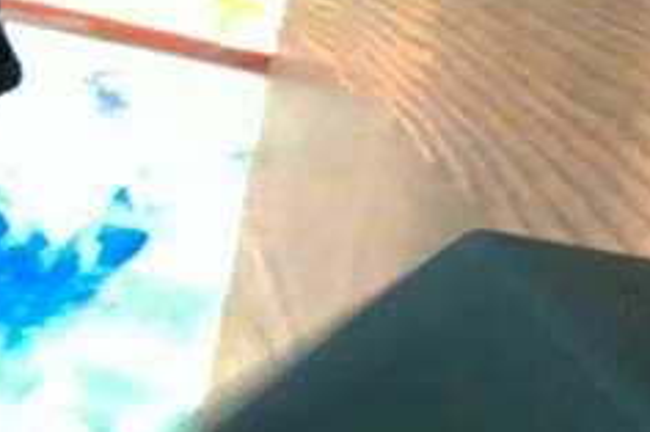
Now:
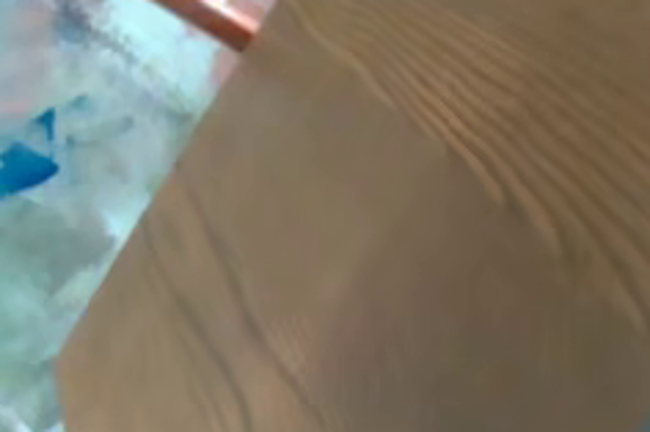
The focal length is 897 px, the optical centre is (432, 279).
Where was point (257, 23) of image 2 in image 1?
[272, 44]
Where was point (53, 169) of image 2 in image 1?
[144, 237]
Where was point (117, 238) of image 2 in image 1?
[219, 283]
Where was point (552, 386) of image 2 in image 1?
hidden
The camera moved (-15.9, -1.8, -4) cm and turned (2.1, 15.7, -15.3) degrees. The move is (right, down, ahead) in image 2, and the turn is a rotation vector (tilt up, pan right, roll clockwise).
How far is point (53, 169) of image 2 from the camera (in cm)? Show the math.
In image 1: (144, 237)
Lens distortion: small
Corrected for the turn = (144, 237) rotated by (-2.1, -15.7, 15.3) degrees = (-136, 146)
Disparity in x = -136 − 53 = -189 px
Pixels from centre = -136 − 432 = -568 px
Depth = (focal length × move right − pixels from centre × move ahead) / disparity = (897 × (-15.9) − (-568) × (-4)) / (-189) = (-14262.3 − 2272) / (-189) = -16534.3 / (-189) = 87.5 cm
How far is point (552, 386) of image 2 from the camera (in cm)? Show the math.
In image 1: hidden, so can't triangulate
Depth by eye ≈ 44.8 cm
